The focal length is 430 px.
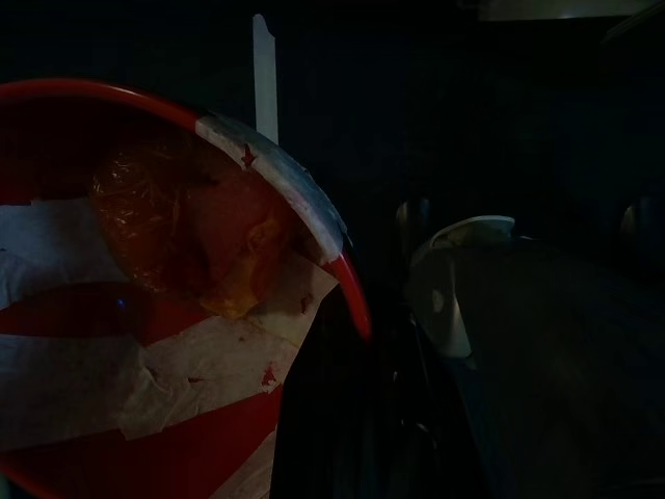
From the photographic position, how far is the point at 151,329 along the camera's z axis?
5.74 inches

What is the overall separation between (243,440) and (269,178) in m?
0.10

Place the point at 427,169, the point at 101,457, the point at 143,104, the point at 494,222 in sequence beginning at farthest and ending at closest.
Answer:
the point at 427,169 > the point at 494,222 > the point at 101,457 > the point at 143,104

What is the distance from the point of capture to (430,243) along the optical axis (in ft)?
1.02

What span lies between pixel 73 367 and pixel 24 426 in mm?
21

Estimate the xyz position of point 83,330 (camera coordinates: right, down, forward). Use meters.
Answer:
(-0.084, 0.027, 0.139)

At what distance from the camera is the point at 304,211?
71 mm

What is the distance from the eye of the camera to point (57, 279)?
0.14 metres

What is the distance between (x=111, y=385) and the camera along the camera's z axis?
14.0cm

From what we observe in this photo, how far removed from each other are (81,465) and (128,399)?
22 mm

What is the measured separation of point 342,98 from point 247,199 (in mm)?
548

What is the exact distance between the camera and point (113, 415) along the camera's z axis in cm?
13.8

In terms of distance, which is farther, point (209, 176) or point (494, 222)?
point (494, 222)

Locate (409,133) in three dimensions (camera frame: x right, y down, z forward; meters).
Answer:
(0.112, -0.175, 0.641)

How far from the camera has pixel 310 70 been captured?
0.63 metres

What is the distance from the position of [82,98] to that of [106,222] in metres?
0.06

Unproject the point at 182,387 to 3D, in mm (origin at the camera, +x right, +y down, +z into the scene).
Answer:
(-52, 47, 144)

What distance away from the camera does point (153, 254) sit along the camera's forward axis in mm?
127

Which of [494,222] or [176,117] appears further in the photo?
[494,222]

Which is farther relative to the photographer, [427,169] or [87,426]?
[427,169]

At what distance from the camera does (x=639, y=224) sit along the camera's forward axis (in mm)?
614

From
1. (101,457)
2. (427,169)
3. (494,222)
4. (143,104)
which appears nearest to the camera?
(143,104)
